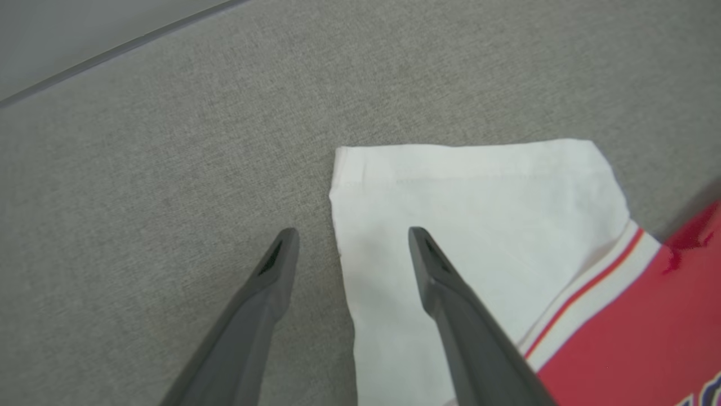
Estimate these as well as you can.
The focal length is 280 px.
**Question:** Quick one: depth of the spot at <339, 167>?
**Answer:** 0.136 m

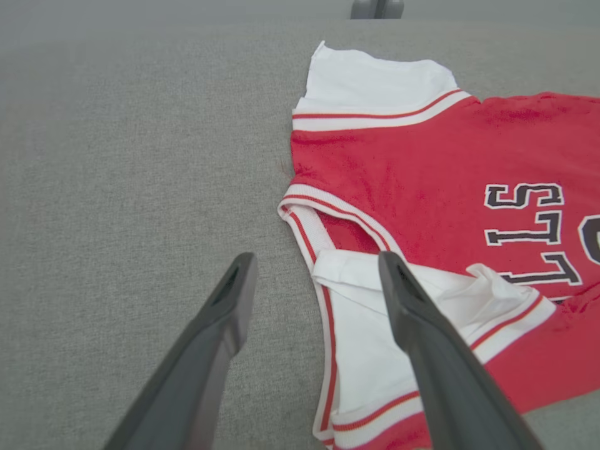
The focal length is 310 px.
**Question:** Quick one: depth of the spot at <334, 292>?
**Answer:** 0.176 m

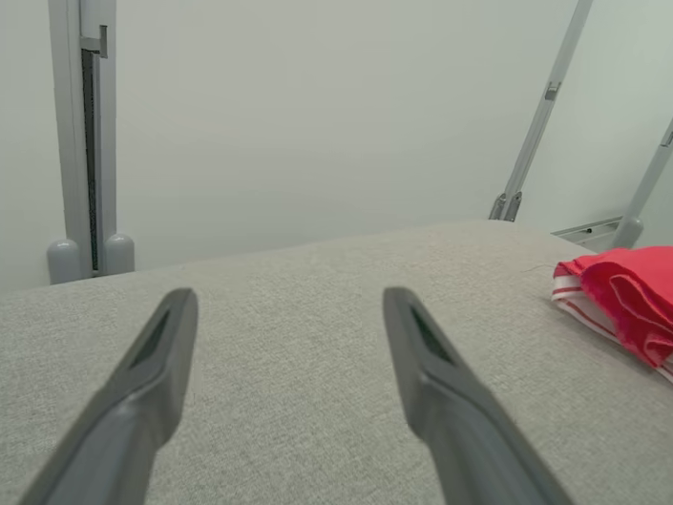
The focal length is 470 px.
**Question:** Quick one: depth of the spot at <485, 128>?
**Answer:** 1.047 m

